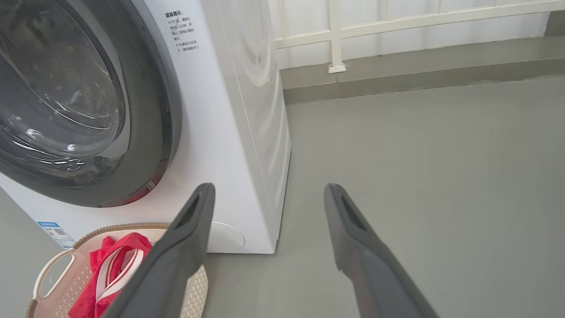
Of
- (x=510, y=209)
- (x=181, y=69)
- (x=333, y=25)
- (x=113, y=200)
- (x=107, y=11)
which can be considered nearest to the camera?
(x=107, y=11)

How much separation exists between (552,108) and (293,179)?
2.517 ft

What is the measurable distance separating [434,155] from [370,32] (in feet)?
1.861

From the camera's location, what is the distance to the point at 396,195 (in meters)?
0.670

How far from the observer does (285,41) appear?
1062 millimetres

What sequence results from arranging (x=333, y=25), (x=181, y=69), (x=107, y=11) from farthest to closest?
(x=333, y=25)
(x=181, y=69)
(x=107, y=11)

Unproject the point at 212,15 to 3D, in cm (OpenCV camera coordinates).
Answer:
(-8.7, -17.7, 32.7)

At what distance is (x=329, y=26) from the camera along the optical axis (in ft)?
3.460

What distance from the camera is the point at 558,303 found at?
1.449 feet

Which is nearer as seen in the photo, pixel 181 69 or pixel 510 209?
pixel 181 69

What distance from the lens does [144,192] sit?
45.4 cm

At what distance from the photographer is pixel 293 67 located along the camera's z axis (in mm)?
1207

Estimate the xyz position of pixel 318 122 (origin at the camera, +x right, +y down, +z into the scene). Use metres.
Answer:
(0.121, -0.127, 0.978)

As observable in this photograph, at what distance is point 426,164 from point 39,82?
851 millimetres

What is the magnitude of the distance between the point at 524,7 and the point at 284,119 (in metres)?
1.020

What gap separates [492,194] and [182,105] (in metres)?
0.655

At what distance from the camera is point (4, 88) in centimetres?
43.0

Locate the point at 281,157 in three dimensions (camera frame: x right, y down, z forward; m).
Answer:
(-0.006, -0.005, 0.706)

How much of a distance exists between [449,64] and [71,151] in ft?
3.909

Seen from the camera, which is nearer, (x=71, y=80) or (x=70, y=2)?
(x=70, y=2)

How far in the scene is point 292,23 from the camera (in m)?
1.089

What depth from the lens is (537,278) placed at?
0.476 metres
